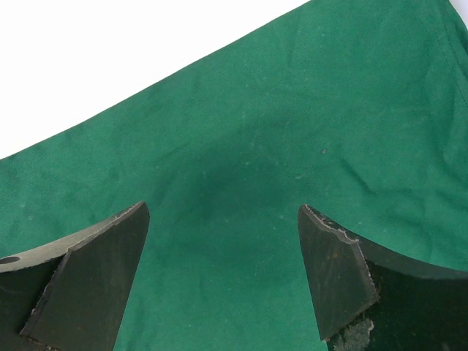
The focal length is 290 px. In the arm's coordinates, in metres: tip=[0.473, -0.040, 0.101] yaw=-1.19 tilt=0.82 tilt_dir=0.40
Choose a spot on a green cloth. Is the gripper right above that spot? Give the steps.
Green cloth: pixel (333, 110)
Going straight down, the gripper lands at: (228, 194)
Offset right in the image ≈ 0.080 m
Offset up in the image ≈ 0.066 m
Image right, in the arm's axes = (cos(yaw), sin(yaw)) = (cos(-1.19), sin(-1.19)) = (0.372, -0.928)
Image up, in the arm's axes = (-sin(yaw), cos(yaw)) = (0.928, 0.372)
Move = offset right · image right + offset up · image up = 0.080 · (0.372, -0.928) + 0.066 · (0.928, 0.372) = (0.091, -0.050) m
Target = tip + move = (0.473, -0.040) + (0.091, -0.050) = (0.564, -0.090) m
Length of the move = √(0.091² + (-0.050)²) = 0.104 m
Lined up (within 0.02 m)? 0.104 ≥ 0.02, so no
